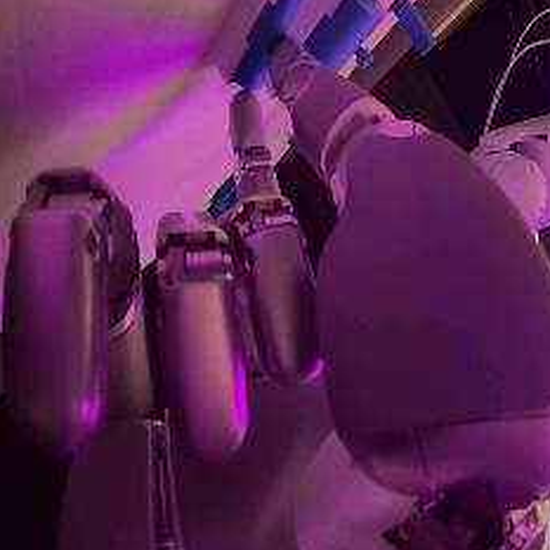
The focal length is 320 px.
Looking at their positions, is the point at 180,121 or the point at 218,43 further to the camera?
the point at 180,121

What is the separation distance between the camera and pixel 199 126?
167 mm

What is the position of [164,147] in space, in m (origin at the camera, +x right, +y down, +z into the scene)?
(-0.059, -0.051, 0.156)

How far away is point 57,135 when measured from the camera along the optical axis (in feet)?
0.291

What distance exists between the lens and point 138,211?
0.200 meters

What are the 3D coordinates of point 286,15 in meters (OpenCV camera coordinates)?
(0.002, -0.074, 0.098)

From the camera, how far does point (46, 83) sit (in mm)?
68

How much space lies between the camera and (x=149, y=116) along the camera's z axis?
123 mm

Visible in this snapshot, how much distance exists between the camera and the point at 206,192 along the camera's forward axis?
29.7 centimetres

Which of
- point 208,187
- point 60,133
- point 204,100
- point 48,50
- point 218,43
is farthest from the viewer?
point 208,187

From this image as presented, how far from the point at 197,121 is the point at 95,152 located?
0.063m

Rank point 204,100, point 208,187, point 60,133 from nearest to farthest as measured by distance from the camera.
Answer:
1. point 60,133
2. point 204,100
3. point 208,187

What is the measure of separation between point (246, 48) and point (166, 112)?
1.78 inches

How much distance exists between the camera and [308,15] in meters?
0.110

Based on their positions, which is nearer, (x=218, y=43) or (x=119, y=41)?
(x=119, y=41)

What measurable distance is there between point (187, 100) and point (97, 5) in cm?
7.5

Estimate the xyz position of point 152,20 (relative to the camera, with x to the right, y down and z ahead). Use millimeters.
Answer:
(-39, -58, 79)

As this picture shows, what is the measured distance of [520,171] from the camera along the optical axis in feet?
0.870

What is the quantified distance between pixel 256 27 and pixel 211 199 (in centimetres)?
23.9

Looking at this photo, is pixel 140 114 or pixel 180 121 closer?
pixel 140 114

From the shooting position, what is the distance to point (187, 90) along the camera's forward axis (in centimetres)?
12.7

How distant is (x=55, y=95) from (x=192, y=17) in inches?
1.91
